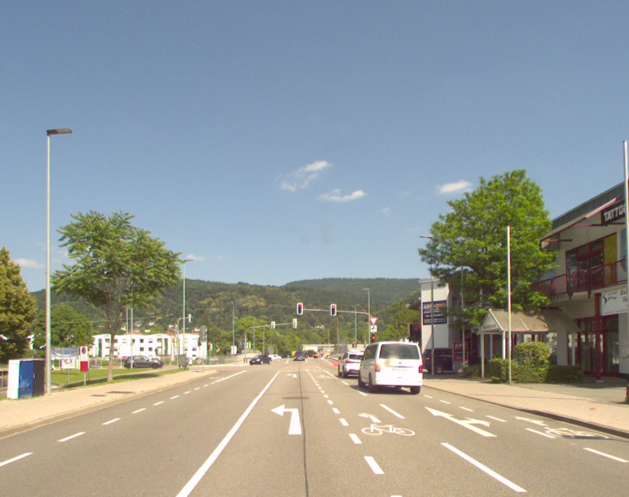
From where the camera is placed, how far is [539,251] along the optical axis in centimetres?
2462

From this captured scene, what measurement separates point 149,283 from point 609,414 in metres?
21.0

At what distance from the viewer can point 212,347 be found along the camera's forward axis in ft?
220

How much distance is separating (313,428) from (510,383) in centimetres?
1507

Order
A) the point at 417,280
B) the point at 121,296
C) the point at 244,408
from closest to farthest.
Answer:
the point at 244,408, the point at 121,296, the point at 417,280

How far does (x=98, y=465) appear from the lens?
20.2 ft

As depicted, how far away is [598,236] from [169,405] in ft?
73.5

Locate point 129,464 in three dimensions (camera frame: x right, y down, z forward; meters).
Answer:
(-2.57, 2.93, 6.19)

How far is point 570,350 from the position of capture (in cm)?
2689

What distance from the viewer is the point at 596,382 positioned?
69.2ft

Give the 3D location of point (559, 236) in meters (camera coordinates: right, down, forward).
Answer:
(13.75, -0.50, 28.83)

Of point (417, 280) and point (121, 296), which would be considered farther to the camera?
point (417, 280)

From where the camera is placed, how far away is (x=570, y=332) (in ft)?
88.9

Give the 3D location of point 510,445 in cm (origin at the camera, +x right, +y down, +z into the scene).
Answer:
(321, 317, 764)

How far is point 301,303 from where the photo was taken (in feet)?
149

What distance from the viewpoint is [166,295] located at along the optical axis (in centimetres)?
2604

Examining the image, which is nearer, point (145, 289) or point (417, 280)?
point (145, 289)

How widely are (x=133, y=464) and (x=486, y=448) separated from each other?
5364 millimetres

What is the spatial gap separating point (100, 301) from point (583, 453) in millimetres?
23433

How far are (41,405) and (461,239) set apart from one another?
20.8 m

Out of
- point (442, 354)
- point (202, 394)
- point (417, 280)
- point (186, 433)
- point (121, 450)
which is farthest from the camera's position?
point (417, 280)

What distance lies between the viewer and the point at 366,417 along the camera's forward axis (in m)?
10.6
